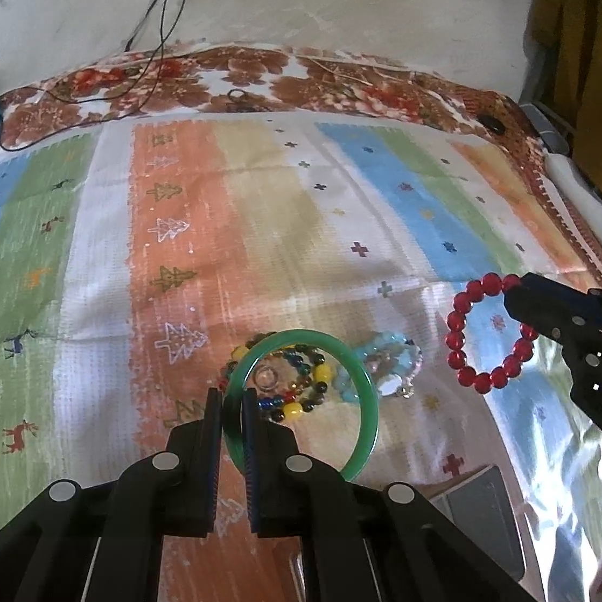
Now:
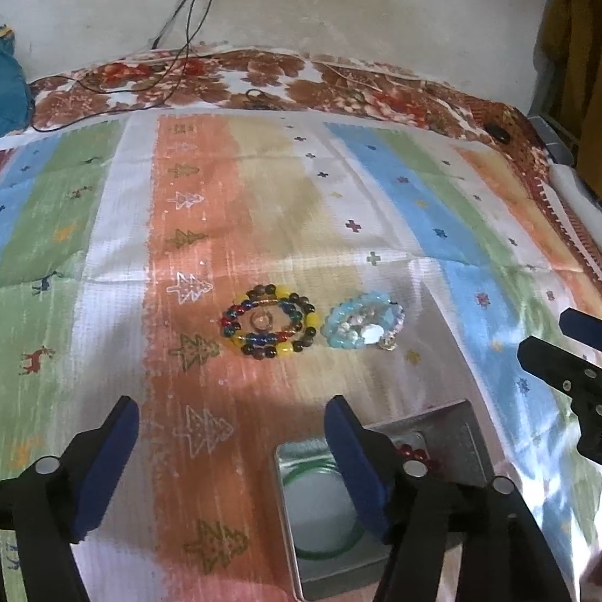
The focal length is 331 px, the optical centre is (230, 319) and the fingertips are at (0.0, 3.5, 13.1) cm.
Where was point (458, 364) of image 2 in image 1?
[478, 404]
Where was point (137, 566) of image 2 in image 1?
out of view
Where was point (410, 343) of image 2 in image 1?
[428, 388]
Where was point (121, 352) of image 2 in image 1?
[111, 427]
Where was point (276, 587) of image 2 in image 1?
out of view
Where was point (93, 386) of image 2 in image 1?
[85, 468]
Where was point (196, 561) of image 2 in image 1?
out of view
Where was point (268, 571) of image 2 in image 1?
out of view
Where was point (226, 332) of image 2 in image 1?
[226, 394]
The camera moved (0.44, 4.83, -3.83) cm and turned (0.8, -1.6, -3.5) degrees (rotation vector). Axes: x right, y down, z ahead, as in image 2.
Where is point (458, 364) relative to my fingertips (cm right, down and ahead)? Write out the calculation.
Match in image 1: (478, 404)
Lens distortion: too large to triangulate
Estimated depth ≈ 25.0 cm
Right of the camera ≈ 20.9 cm
Down from the camera ≈ 4.2 cm
Offset = (right, down, depth) - fingertips = (20.9, 4.2, 25.0) - (0.0, 3.5, 13.1) = (20.9, 0.7, 11.9) cm
Is that point where the fingertips would close? no
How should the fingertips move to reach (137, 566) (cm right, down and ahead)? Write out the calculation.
Match in image 1: out of view, so can't triangulate
Estimated depth ≈ 16.0 cm
Right of the camera ≈ -5.9 cm
Down from the camera ≈ 15.6 cm
Offset = (right, down, depth) - fingertips = (-5.9, 15.6, 16.0) - (0.0, 3.5, 13.1) = (-5.9, 12.1, 2.9) cm
Is that point where the fingertips would close? no
